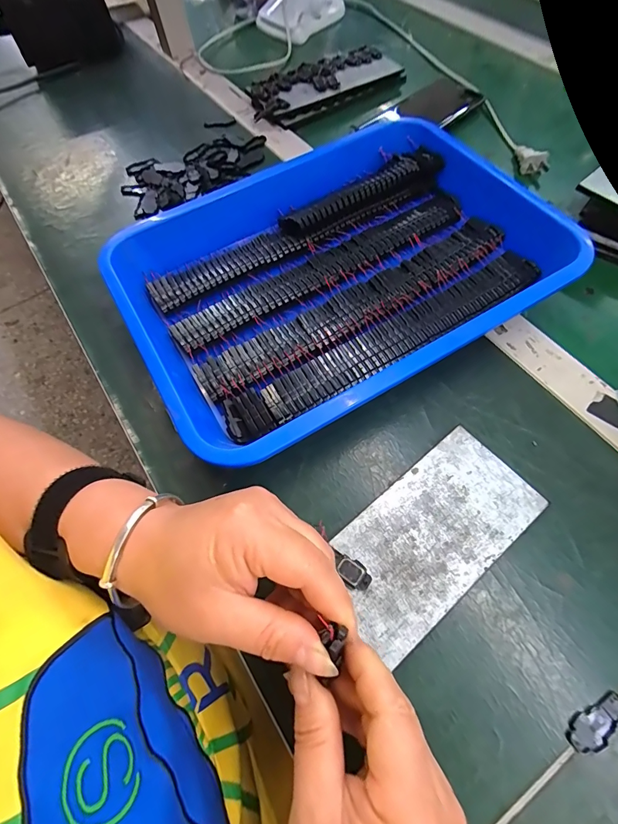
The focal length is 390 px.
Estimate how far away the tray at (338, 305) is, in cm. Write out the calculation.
Endpoints: (170, 422), (572, 219)
Real size ≈ 40.3 cm
Size in the image = √((572 − 170)² + (422 − 219)²) = 450 px
Distance from the camera = focal length × real size / size in the image = 390 × 40.3 / 450 = 34.9 cm
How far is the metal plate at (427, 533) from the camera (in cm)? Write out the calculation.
Endpoints: (518, 475), (363, 638)
Real size ≈ 15.3 cm
Size in the image = √((518 − 363)² + (638 − 475)²) = 225 px
Distance from the camera = focal length × real size / size in the image = 390 × 15.3 / 225 = 26.5 cm
